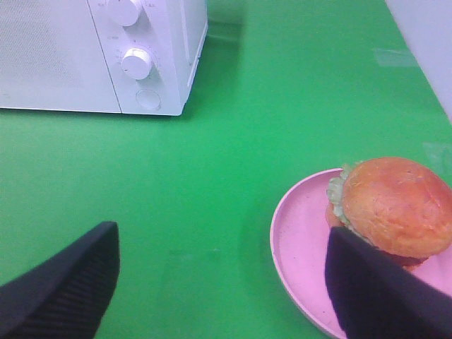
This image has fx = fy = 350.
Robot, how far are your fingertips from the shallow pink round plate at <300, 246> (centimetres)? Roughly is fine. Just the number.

28

